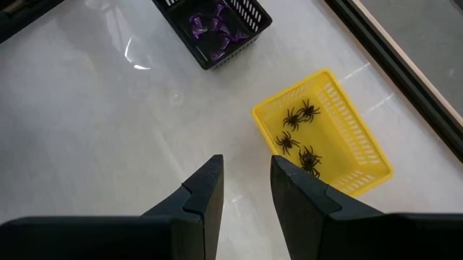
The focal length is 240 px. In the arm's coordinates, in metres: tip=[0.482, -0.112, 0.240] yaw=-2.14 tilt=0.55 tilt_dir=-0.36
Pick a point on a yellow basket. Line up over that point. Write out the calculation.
Yellow basket: at (354, 169)
Going straight down, the gripper lands at: (257, 170)
Gap right in the picture ≈ 0.132 m
Gap up in the picture ≈ 0.001 m
Picture right, in the arm's axes = (cos(yaw), sin(yaw)) = (cos(-2.14), sin(-2.14)) = (-0.539, -0.842)
Picture up, in the arm's axes = (-sin(yaw), cos(yaw)) = (0.842, -0.539)
Move = gap right × picture right + gap up × picture up = 0.132 × (-0.539, -0.842) + 0.001 × (0.842, -0.539) = (-0.070, -0.112) m
Goal = tip + move = (0.482, -0.112) + (-0.070, -0.112) = (0.412, -0.224) m
Distance to move = √((-0.070)² + (-0.112)²) = 0.132 m
Lined up before moving (within 0.02 m)? 0.132 ≥ 0.02, so no
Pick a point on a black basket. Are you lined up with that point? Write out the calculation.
Black basket: at (247, 18)
Going straight down, the gripper lands at: (257, 170)
Gap right in the picture ≈ -0.010 m
Gap up in the picture ≈ 0.224 m
Picture right, in the arm's axes = (cos(yaw), sin(yaw)) = (cos(-2.14), sin(-2.14)) = (-0.539, -0.842)
Picture up, in the arm's axes = (-sin(yaw), cos(yaw)) = (0.842, -0.539)
Move = gap right × picture right + gap up × picture up = -0.010 × (-0.539, -0.842) + 0.224 × (0.842, -0.539) = (0.194, -0.112) m
Goal = tip + move = (0.482, -0.112) + (0.194, -0.112) = (0.676, -0.224) m
Distance to move = √(0.194² + (-0.112)²) = 0.224 m
Lined up (within 0.02 m)? 0.224 ≥ 0.02, so no
